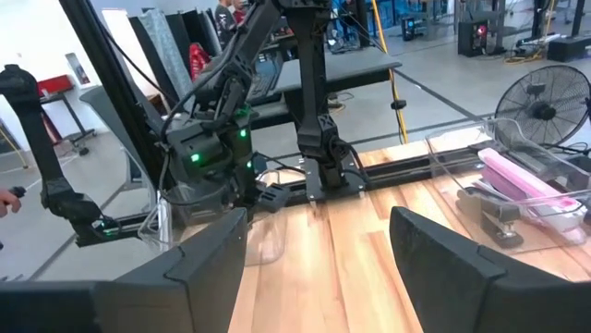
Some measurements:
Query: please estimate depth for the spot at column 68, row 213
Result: Approximately 67.8 centimetres
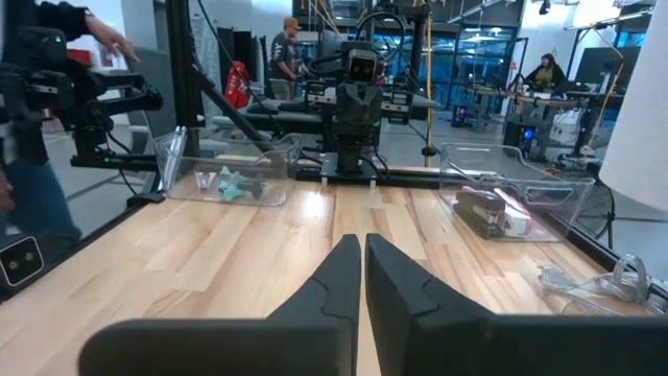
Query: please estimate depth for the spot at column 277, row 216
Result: Approximately 58.3 centimetres
